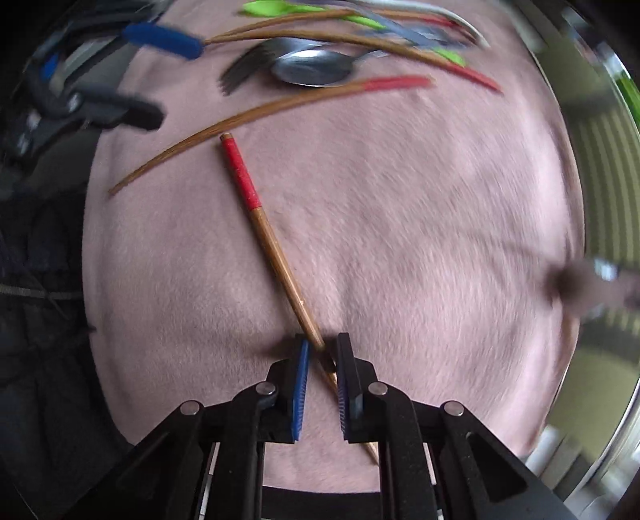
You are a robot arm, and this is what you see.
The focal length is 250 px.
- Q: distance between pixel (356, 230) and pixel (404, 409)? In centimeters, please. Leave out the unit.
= 8.5
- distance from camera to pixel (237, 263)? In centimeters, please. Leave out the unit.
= 12.3
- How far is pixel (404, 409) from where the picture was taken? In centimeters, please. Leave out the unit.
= 6.6
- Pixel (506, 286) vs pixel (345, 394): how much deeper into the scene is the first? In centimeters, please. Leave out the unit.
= 4.0
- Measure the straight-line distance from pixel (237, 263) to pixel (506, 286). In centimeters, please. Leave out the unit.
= 15.6
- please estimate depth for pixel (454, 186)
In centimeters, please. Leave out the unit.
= 11.6
